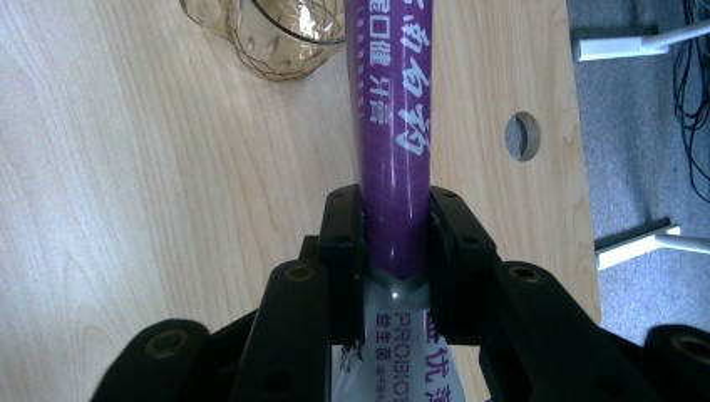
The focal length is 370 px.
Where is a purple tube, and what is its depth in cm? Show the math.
Pixel: (387, 22)
Edge pixels: (359, 139), (429, 139)
Apparent size = 429 - 359 = 70 px
Actual size ≈ 1.6 cm
Depth = focal length · actual size / apparent size = 370 · 1.6 / 70 = 8.5 cm
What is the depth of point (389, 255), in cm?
8.8
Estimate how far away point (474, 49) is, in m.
0.337
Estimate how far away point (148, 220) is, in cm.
24.2
